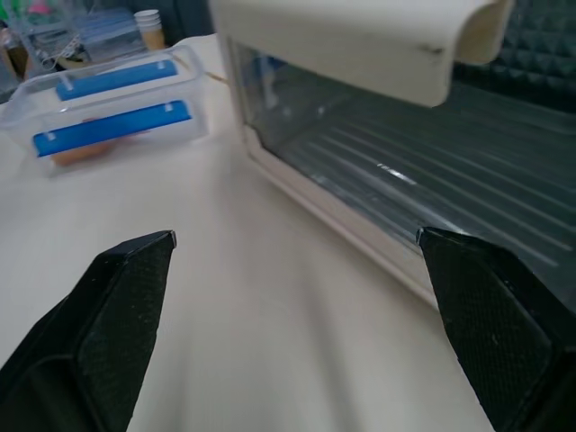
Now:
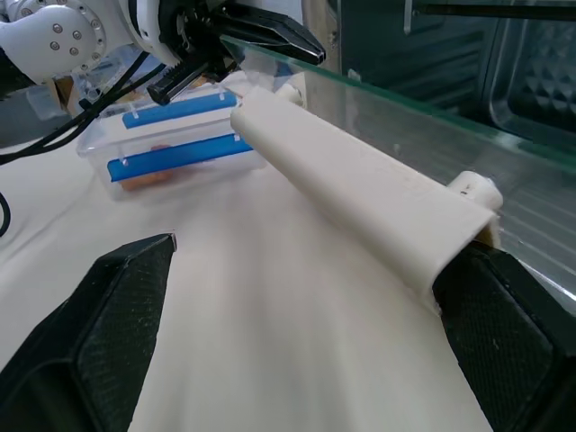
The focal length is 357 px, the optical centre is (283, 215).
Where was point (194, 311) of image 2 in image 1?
hidden
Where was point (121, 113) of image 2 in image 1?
[53, 85]
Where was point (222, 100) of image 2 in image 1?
[161, 68]
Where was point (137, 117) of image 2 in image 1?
[70, 89]
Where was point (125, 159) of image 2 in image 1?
[51, 133]
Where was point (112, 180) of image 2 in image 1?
[40, 155]
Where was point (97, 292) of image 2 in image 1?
on the gripper
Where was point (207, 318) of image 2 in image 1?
hidden
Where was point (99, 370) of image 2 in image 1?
on the gripper
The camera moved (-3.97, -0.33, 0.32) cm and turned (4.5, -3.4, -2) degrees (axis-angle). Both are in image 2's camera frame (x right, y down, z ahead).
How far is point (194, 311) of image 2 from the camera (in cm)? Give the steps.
Match in image 1: hidden, so can't triangulate
Depth by eye ≈ 23.6 cm
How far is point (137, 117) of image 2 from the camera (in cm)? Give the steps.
Match in image 1: (70, 89)
Lens distortion: small
With the camera's turn undone = (70, 89) rotated by (-4.5, 3.4, 2) degrees = (106, 117)
Disparity in x = 106 − 137 = -31 px
Pixels from centre = 106 − 283 = -177 px
Depth = (focal length × move right − pixels from centre × move ahead) ÷ disparity = (357 × (-3.97) − (-177) × 0.32) ÷ (-31) = (-1417.29 − (-56.64)) ÷ (-31) = -1360.65 ÷ (-31) = 43.9 cm
